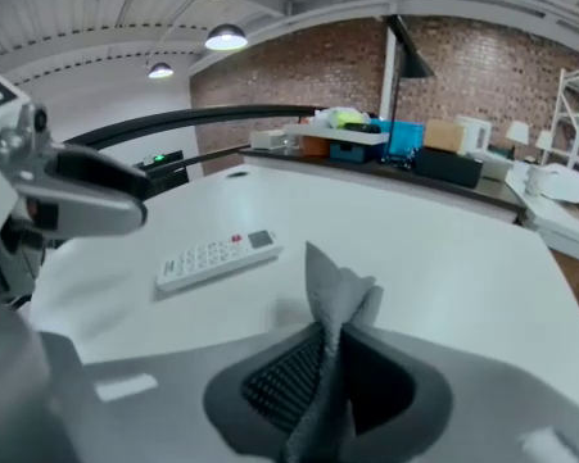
Question: How far from the camera would you say pixel column 267, row 185 is?
Answer: 17.0 in

Question: How far away from the viewer does pixel column 290, row 69 sit?
Answer: 107.5 in

Question: More than 9 in between the camera and pixel column 221, row 177? Answer yes or no.
Answer: yes

Question: Where along the depth axis is pixel column 417, row 101, counting from the camera?
Answer: 70.0 in

Question: I'd like to know the distance between pixel column 417, row 101 and pixel column 221, row 177.
Answer: 102.2 in

